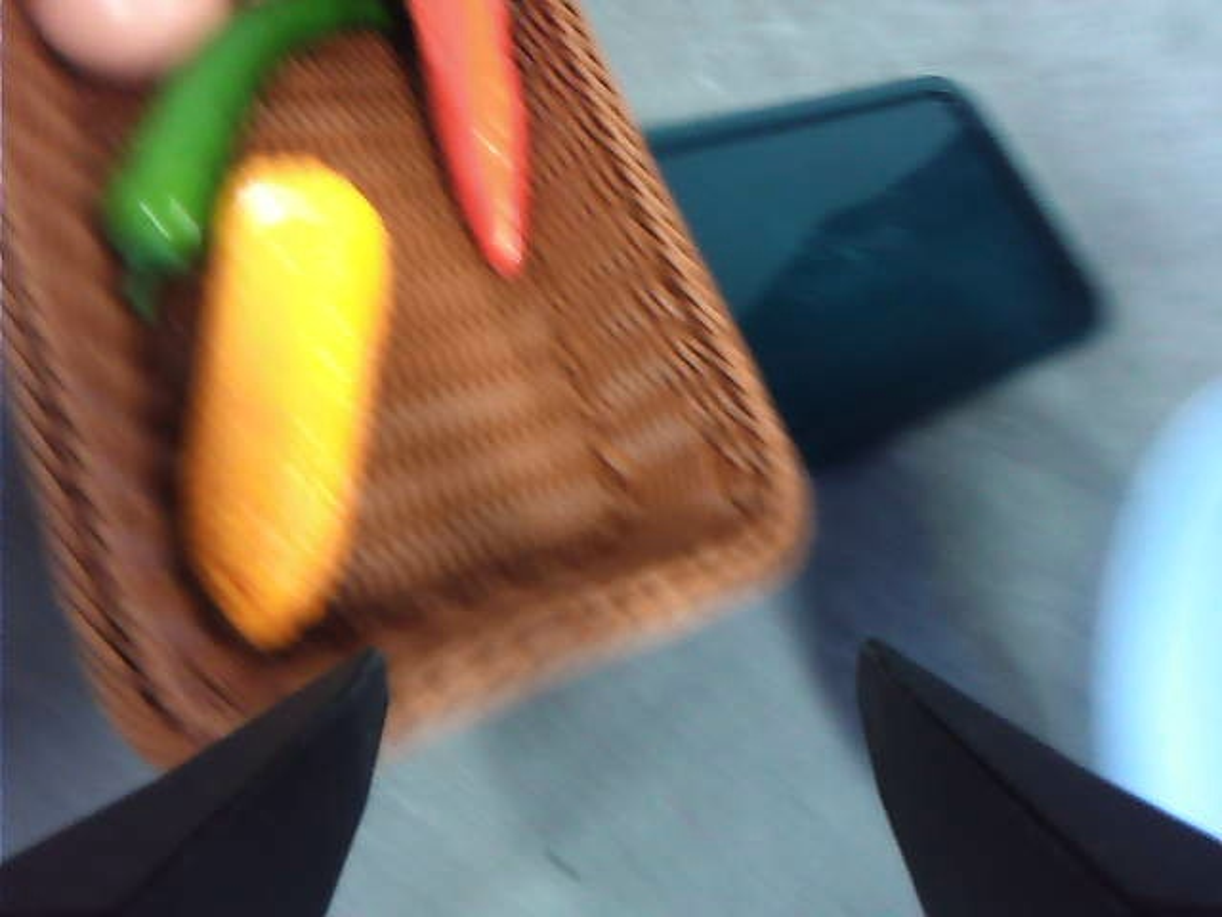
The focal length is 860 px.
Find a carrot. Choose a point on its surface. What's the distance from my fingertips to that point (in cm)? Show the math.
Where the fingertips would meet: pixel (632, 668), depth ≈ 12.3 cm
Carrot: pixel (474, 117), depth ≈ 30.7 cm
Forward = object depth - fingertip depth = 30.7 - 12.3 = 18.4 cm
Right of the fingertips ≈ -5.4 cm
Down from the fingertips ≈ -15.1 cm
Distance = √(forward² + right² + down²) = √(18.4² + (-5.4)² + (-15.1)²) = 24.4 cm
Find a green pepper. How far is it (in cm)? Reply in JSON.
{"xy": [191, 144], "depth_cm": 27.0}
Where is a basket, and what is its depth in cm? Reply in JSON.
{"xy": [648, 478], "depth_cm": 30.1}
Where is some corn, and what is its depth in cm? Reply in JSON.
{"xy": [287, 383], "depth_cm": 23.7}
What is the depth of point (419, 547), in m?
0.279
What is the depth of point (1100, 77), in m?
0.556
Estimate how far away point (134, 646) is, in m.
0.194
